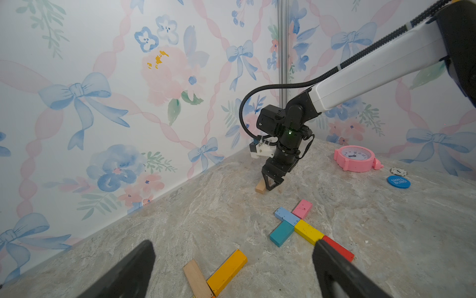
Question: By how much, and which way, is the light-blue block at pixel (283, 214) off to the side of the gripper in meters? No need to be exact. Tell me briefly.
Answer: Around 0.13 meters to the right.

Question: I need the approach-axis distance from the fingertips to the light-blue block at pixel (283, 214). Give it in meters. No need to be exact. Tell me briefly.
Answer: Approx. 0.26 meters.

